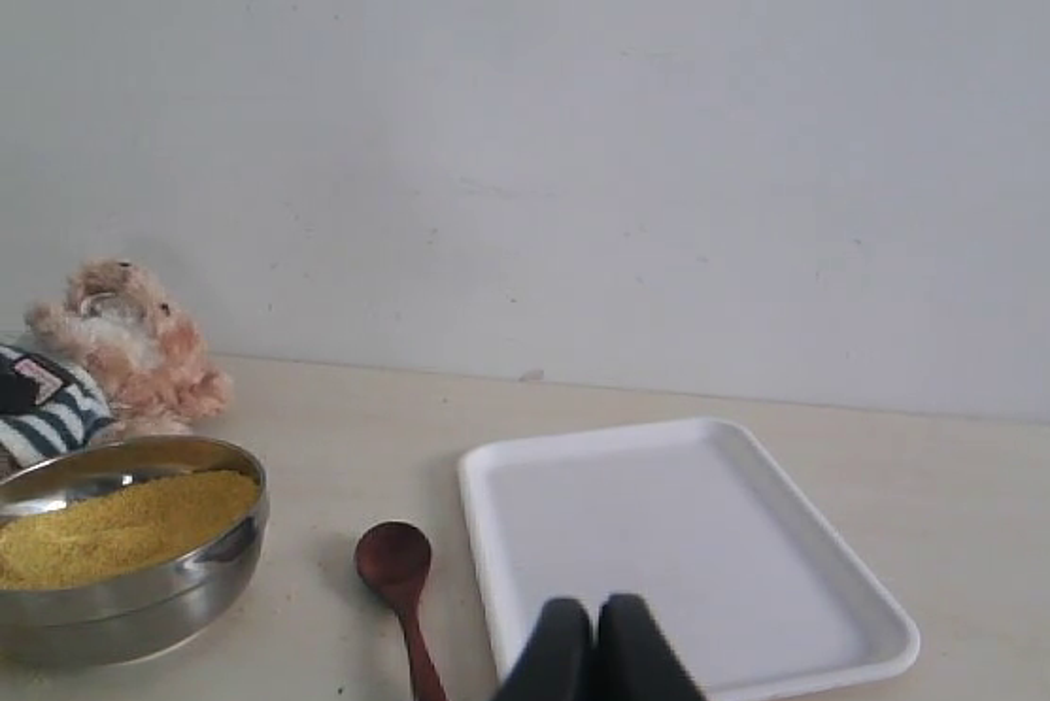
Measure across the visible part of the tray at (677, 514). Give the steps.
Actual span ≈ 20.1 cm
Opposite edges: (482, 589), (847, 546)
Span in the image = √((847 − 482)² + (589 − 546)²) = 368 px
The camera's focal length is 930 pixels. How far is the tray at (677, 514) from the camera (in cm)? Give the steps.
Distance from the camera = focal length × actual span / span in the image = 930 × 20.1 / 368 = 50.8 cm
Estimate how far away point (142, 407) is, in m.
0.58
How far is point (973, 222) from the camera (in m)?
0.61
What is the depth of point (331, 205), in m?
0.71
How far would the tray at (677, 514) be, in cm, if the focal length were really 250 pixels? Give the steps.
Distance from the camera = focal length × actual span / span in the image = 250 × 20.1 / 368 = 13.7 cm
